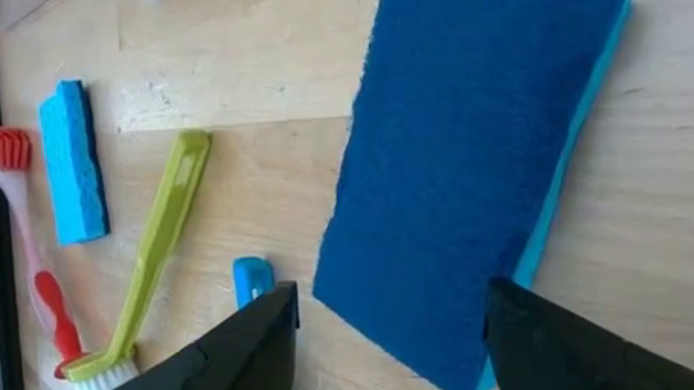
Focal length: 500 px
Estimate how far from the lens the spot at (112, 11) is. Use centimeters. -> 30.8
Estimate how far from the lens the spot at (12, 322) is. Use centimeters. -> 50.0
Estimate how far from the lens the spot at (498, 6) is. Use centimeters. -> 11.7
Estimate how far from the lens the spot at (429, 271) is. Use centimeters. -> 13.4
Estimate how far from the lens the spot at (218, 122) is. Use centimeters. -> 23.0
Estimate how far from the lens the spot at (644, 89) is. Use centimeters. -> 10.7
